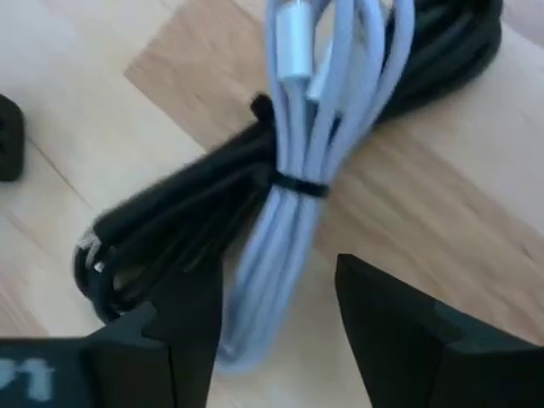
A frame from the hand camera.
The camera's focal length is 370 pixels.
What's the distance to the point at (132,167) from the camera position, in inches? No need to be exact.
5 inches

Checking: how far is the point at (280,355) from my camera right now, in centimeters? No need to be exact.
12 centimeters

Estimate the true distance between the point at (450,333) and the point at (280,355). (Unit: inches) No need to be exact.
3 inches

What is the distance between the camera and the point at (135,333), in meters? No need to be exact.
0.06 meters

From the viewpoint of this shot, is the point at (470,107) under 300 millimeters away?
yes

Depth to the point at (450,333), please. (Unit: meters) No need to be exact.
0.06 meters

